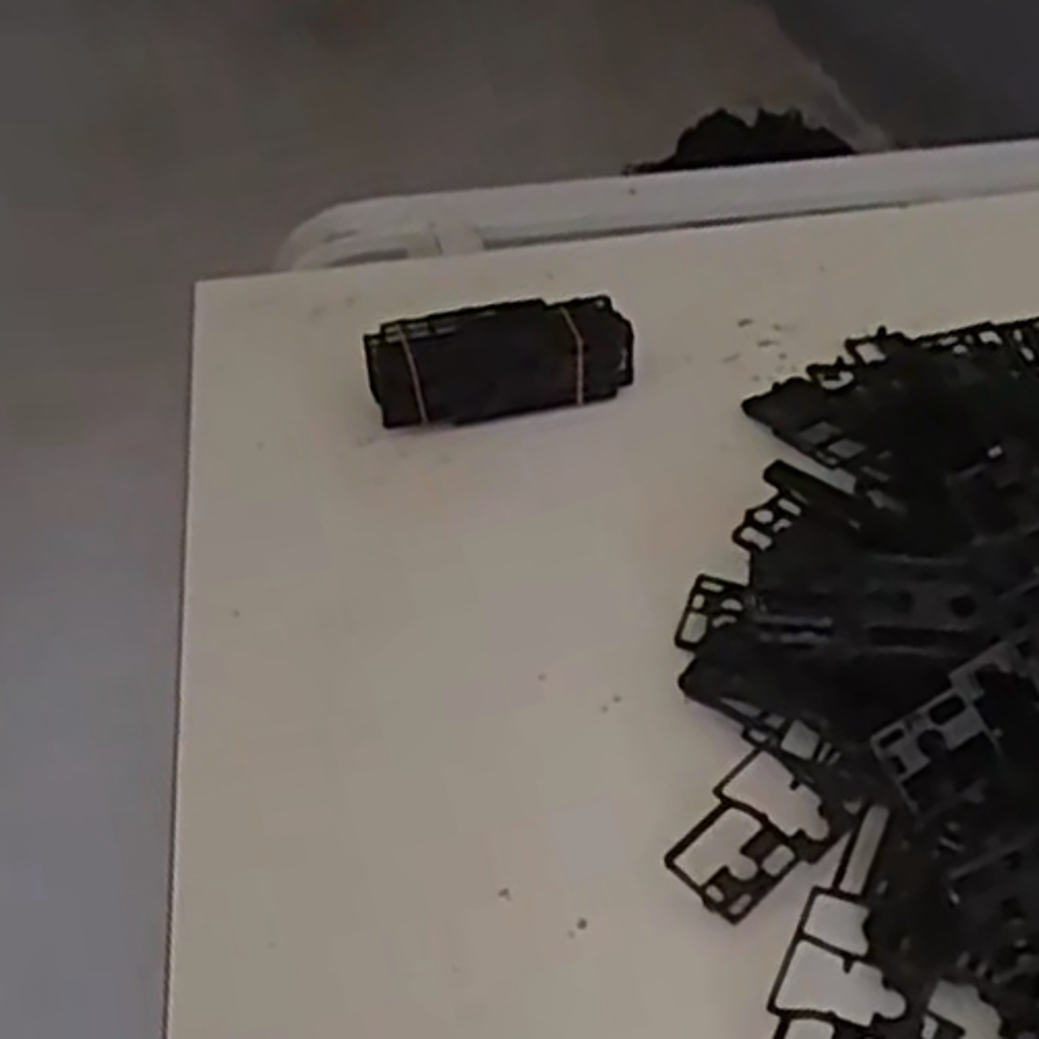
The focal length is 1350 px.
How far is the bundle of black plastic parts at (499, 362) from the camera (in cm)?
68.6
